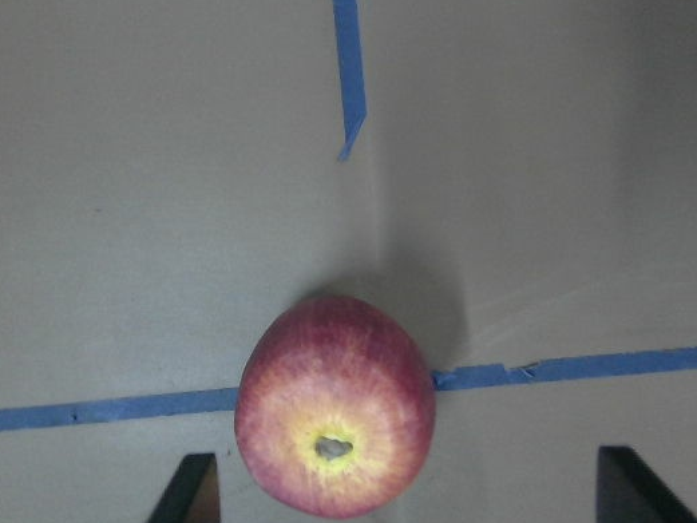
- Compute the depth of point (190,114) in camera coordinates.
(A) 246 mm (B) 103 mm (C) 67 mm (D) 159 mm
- A
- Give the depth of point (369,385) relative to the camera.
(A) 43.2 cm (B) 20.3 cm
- B
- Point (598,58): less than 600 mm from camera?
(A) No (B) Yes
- B
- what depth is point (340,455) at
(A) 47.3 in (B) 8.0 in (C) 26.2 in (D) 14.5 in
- B
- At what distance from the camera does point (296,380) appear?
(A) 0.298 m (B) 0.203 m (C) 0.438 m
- B
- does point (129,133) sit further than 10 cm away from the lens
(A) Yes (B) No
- A
